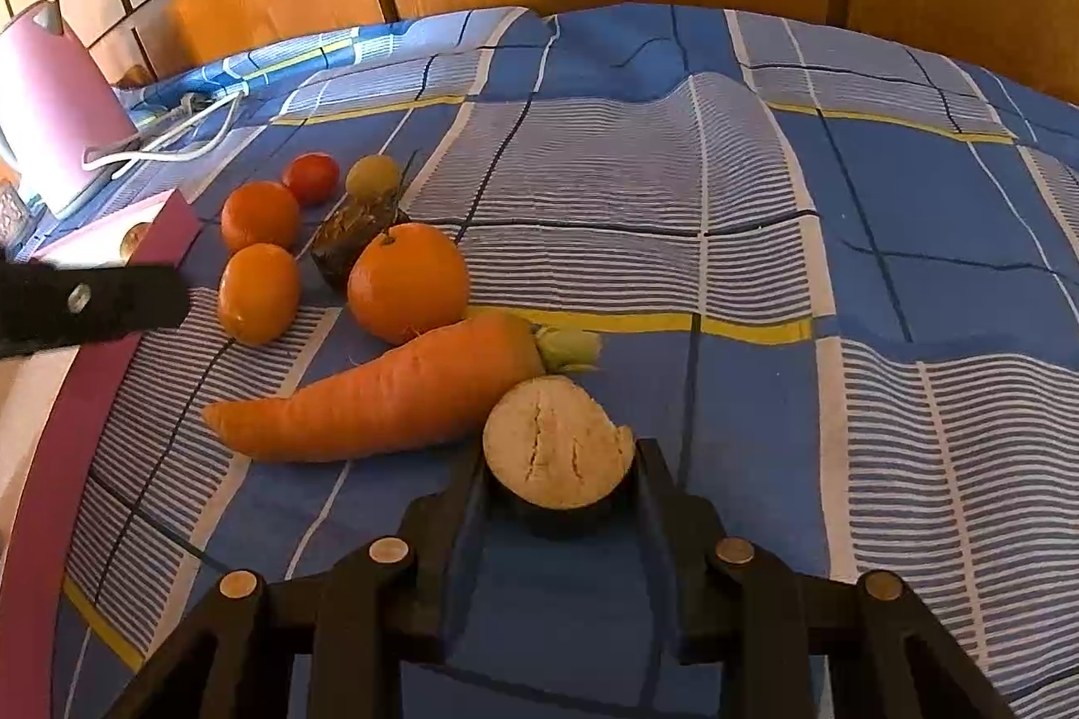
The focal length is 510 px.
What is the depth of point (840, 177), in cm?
19.4
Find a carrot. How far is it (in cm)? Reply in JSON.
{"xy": [435, 389], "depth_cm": 12.0}
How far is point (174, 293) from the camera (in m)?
0.112
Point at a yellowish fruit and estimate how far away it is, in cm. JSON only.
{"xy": [375, 176], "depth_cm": 21.2}
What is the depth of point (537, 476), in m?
0.102
